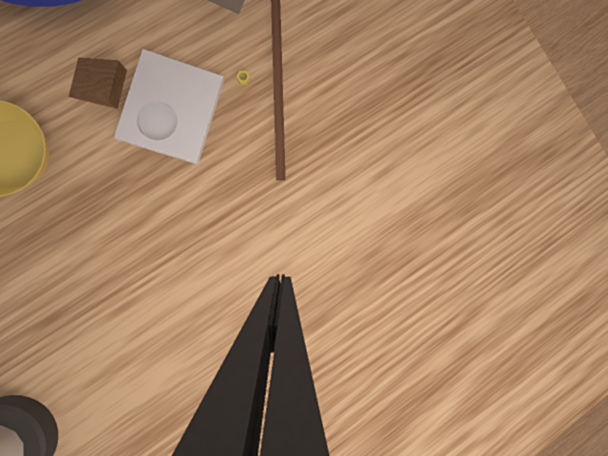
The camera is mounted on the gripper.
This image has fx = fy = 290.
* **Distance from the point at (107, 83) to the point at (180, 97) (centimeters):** 7.0 cm
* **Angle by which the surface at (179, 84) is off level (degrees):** 0°
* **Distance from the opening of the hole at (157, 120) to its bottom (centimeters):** 0.6 cm
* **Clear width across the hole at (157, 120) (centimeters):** 4.2 cm
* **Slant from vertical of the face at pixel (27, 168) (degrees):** 90°
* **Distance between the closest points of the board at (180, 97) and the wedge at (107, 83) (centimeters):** 1.0 cm
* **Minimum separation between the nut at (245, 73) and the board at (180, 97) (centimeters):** 1.4 cm
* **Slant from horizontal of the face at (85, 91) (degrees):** 20°
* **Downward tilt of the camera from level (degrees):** 84°
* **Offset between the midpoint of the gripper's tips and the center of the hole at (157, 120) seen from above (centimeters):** 18.8 cm
